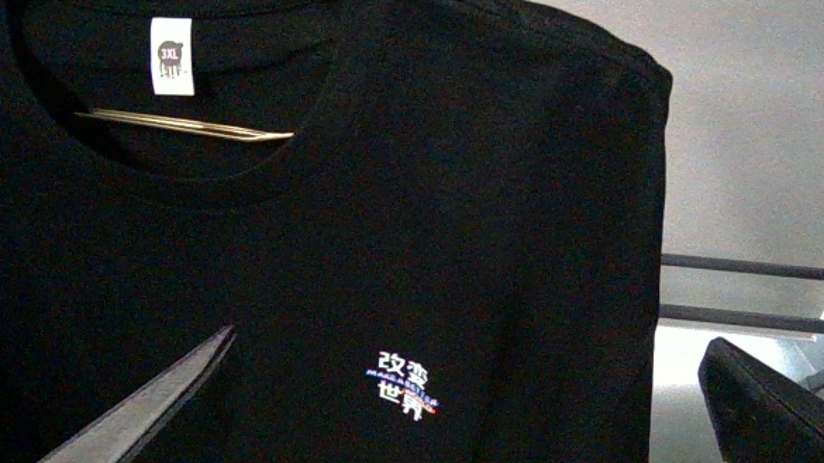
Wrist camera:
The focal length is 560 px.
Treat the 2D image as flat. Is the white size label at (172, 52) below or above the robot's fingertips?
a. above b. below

a. above

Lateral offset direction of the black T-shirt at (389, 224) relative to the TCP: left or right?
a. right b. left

b. left

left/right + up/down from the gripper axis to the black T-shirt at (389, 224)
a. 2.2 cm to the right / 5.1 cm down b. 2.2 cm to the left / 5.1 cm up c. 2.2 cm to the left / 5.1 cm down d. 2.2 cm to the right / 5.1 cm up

c. 2.2 cm to the left / 5.1 cm down

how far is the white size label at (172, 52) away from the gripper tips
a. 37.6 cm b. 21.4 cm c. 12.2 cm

b. 21.4 cm

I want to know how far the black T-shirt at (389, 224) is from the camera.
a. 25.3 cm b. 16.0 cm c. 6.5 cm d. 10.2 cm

a. 25.3 cm

